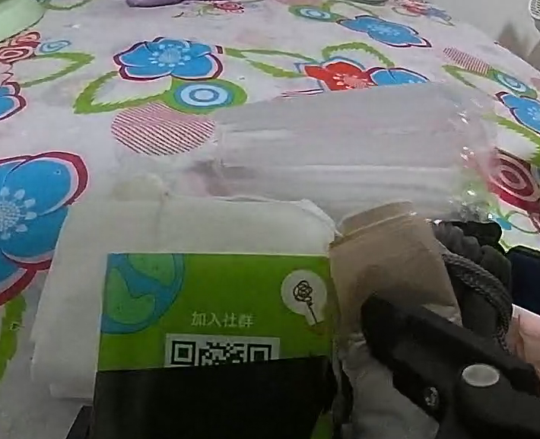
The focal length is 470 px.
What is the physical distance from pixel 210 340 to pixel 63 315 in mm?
52

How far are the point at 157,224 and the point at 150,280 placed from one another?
4.3 centimetres

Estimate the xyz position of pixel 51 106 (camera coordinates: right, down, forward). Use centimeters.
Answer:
(-12.5, -7.1, 25.0)

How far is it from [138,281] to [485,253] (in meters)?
0.103

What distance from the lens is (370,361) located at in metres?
0.109

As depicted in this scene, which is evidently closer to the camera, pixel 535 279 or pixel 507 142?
pixel 535 279

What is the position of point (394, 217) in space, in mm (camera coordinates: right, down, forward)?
(35, -1, 128)

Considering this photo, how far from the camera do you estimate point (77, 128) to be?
0.232m

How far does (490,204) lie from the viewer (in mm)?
221

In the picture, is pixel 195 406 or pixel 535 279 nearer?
pixel 195 406

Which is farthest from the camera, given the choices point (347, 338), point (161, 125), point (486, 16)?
point (486, 16)

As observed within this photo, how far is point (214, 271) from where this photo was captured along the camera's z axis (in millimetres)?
101

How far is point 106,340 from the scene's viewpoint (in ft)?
0.309

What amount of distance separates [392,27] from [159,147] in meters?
0.318

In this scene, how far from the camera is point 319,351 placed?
95 millimetres

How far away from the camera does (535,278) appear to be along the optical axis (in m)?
0.129

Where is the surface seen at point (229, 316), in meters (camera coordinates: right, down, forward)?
(-0.008, 0.020, 0.096)

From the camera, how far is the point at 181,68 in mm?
297

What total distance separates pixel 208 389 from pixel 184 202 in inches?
2.83

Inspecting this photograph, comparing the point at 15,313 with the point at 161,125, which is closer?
the point at 15,313

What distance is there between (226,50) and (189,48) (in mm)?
27

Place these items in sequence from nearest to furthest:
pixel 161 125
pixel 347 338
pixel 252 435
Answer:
1. pixel 252 435
2. pixel 347 338
3. pixel 161 125

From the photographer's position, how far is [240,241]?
13.8 cm
